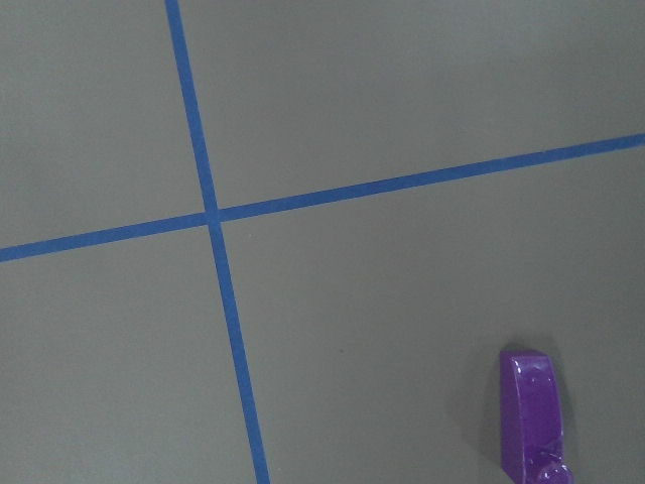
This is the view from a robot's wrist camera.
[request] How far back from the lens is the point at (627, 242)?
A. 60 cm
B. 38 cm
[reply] B
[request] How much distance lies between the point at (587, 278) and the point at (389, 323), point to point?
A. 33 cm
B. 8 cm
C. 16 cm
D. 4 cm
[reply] C
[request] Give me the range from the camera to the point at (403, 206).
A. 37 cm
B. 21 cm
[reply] A
